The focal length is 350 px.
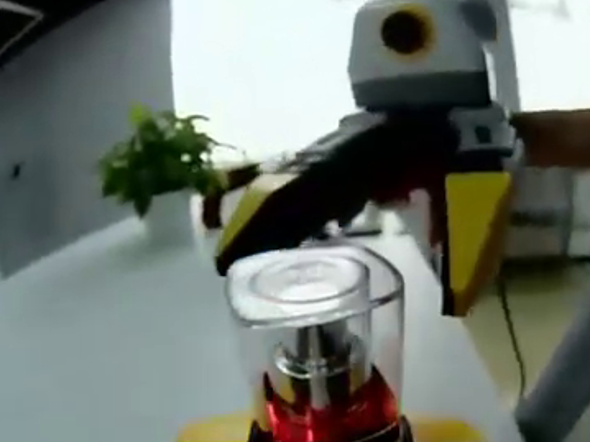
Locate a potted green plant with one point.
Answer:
(160,166)

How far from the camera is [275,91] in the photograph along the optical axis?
209.3cm

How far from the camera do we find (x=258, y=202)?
13.2 cm

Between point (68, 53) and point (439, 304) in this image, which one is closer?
point (439, 304)

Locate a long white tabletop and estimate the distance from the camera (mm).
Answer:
[40,388], 285 mm

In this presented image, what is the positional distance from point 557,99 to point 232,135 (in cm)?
215.7

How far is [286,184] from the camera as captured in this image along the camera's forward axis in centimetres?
13.8

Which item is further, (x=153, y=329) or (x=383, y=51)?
(x=153, y=329)

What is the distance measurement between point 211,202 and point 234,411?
0.803 meters

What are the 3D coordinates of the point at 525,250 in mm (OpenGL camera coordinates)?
(1531, -155, -1967)

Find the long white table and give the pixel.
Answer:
(5, 405)

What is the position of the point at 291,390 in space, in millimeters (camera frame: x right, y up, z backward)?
(-1, -40, -77)

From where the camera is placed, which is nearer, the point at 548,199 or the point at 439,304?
the point at 439,304

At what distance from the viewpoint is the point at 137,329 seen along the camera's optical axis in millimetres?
413

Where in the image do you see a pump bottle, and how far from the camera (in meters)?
(327, 421), 0.075 meters

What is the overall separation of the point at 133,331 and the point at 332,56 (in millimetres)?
2027

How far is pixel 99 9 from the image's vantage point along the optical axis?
201.7 centimetres

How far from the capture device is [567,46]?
161.7cm

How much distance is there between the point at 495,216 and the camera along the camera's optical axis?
3.92 inches

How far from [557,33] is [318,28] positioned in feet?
5.347

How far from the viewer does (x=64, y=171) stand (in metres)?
2.283
